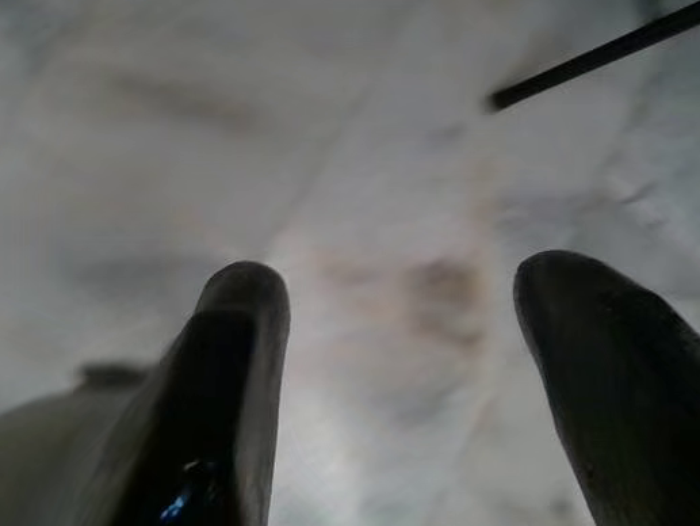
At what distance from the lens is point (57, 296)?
59.0 centimetres

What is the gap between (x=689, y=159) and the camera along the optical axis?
30.77 inches

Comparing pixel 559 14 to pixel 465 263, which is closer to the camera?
pixel 465 263

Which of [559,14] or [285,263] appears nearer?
[285,263]

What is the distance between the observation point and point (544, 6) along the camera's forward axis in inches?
31.26

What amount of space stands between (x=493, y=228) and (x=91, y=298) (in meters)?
0.47

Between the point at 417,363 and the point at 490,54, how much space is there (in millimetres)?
428

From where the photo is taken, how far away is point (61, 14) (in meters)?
0.61

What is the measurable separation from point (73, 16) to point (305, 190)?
333mm

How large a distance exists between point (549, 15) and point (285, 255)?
528 mm

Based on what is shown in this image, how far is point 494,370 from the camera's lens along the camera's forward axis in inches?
25.91

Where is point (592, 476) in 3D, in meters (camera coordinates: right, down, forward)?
(0.034, 0.030, 0.076)

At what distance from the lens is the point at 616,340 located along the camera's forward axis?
0.228ft

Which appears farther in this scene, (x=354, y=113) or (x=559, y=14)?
(x=559, y=14)

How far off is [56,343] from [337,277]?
1.053 ft

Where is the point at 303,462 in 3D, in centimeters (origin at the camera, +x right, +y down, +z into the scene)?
(-5.3, 23.1, 62.5)

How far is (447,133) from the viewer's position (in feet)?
2.23

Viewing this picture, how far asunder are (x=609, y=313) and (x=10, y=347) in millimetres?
654

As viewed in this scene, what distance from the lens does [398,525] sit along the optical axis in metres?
0.64

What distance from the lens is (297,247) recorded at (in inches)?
24.94

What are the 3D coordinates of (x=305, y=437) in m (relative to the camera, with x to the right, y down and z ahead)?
(-0.051, 0.201, 0.627)
